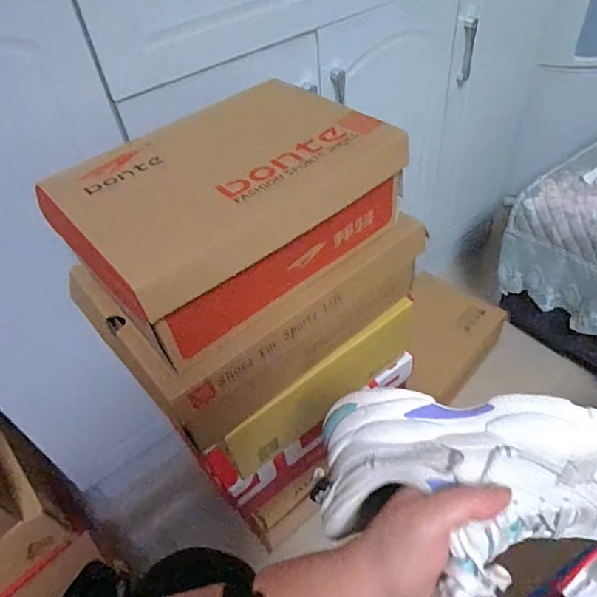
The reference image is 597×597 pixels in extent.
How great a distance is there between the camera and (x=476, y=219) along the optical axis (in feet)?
4.267

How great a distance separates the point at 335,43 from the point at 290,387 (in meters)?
0.479

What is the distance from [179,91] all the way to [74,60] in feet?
0.741

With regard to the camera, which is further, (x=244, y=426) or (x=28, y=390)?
(x=28, y=390)

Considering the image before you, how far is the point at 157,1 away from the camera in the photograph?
52.0 cm

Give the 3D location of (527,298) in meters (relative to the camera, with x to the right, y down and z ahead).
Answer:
(0.480, -0.001, 1.020)

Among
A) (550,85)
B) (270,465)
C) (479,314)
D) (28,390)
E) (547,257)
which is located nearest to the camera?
(270,465)

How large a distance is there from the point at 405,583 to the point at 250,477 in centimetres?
36.4

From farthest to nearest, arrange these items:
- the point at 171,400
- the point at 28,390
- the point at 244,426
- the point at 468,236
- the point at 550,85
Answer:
1. the point at 468,236
2. the point at 550,85
3. the point at 28,390
4. the point at 244,426
5. the point at 171,400

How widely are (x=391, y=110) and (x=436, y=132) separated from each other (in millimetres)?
155

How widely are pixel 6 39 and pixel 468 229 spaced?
42.65 inches

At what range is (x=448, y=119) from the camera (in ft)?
3.107

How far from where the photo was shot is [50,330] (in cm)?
75.5

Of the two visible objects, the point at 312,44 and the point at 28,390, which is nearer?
the point at 312,44

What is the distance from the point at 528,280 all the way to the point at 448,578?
2.652 ft

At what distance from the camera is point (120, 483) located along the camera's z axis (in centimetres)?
92.3

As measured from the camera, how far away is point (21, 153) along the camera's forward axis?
2.435 ft

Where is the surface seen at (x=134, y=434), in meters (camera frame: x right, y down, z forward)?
(-0.311, 0.257, 0.924)

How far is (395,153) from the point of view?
0.471 meters

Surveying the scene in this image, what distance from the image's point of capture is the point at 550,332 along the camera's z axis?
1.026m

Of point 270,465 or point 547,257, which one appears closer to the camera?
point 270,465

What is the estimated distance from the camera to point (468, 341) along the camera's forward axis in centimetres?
101.3

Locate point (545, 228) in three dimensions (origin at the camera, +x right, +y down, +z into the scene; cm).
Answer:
(45.5, -12.9, 89.8)
